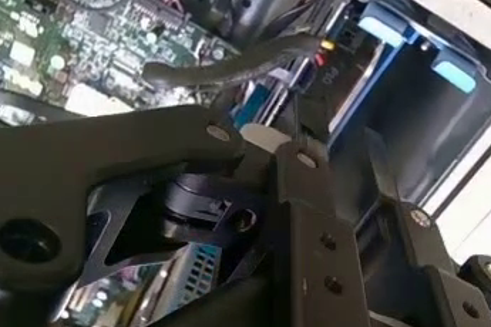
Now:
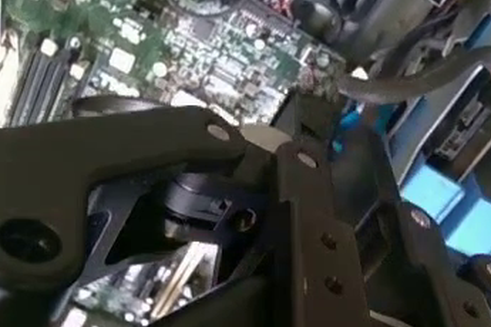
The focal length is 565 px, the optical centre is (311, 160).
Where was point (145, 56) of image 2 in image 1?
[45, 49]
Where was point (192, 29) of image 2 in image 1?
[88, 22]
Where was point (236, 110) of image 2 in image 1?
[136, 103]
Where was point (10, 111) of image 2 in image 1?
out of view
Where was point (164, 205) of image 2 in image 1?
on the gripper
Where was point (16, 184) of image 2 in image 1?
on the gripper
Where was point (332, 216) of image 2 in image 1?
on the gripper
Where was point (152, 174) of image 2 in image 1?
on the gripper
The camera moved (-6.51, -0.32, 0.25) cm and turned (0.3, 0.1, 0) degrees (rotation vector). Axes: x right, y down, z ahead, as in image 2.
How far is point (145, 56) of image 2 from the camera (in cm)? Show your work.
Match in image 1: (45, 49)
Lens distortion: small
Without the rotation = (45, 49) rotated by (-0.3, -0.1, 0) degrees = (44, 52)
Shift in x = 44 − 145 = -101 px
Pixels from centre = 44 − 311 = -267 px
Depth = (focal length × move right − pixels from centre × move ahead) ÷ shift = (565 × (-6.51) − (-267) × 0.25) ÷ (-101) = (-3678.15 − (-66.75)) ÷ (-101) = -3611.4 ÷ (-101) = 35.8 cm
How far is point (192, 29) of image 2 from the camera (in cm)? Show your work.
Match in image 1: (88, 22)
Lens distortion: small
Without the rotation = (88, 22) rotated by (-0.3, -0.1, 0) degrees = (87, 25)
Shift in x = 87 − 192 = -105 px
Pixels from centre = 87 − 311 = -224 px
Depth = (focal length × move right − pixels from centre × move ahead) ÷ shift = (565 × (-6.51) − (-224) × 0.25) ÷ (-105) = (-3678.15 − (-56)) ÷ (-105) = -3622.15 ÷ (-105) = 34.5 cm
